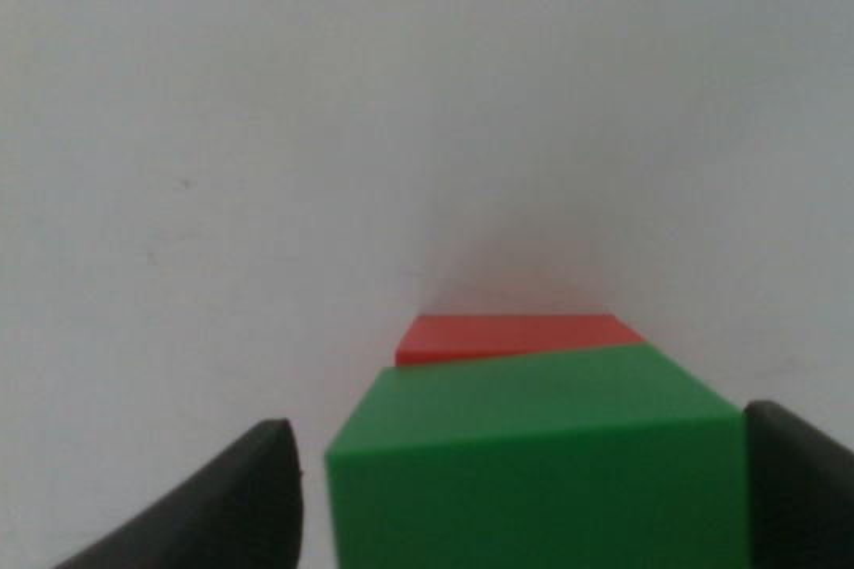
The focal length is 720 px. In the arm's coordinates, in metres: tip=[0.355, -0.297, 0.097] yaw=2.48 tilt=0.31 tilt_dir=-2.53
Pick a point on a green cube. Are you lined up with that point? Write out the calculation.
Green cube: at (552, 459)
Going straight down, the gripper lands at: (524, 471)
Offset right in the image ≈ 0.000 m
Offset up in the image ≈ 0.014 m
Image right, in the arm's axes = (cos(yaw), sin(yaw)) = (cos(2.48), sin(2.48)) = (-0.789, 0.614)
Image up, in the arm's axes = (-sin(yaw), cos(yaw)) = (-0.614, -0.789)
Move = offset right × image right + offset up × image up = 0.000 × (-0.789, 0.614) + 0.014 × (-0.614, -0.789) = (-0.009, -0.011) m
Goal = tip + move = (0.355, -0.297) + (-0.009, -0.011) = (0.346, -0.308) m
Length of the move = √((-0.009)² + (-0.011)²) = 0.014 m
Lined up (within 0.02 m)? 0.014 < 0.02, so yes
